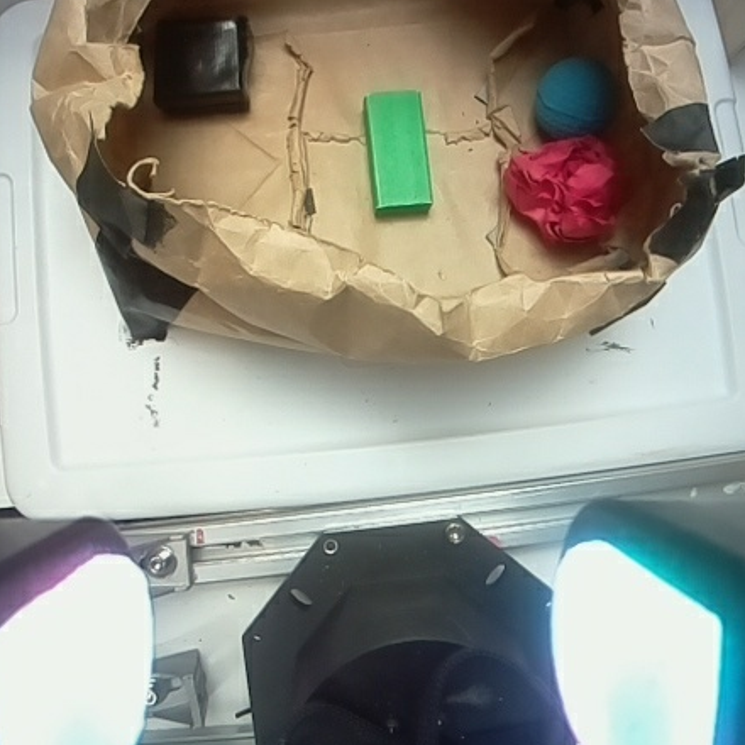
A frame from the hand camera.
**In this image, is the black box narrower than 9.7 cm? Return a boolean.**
true

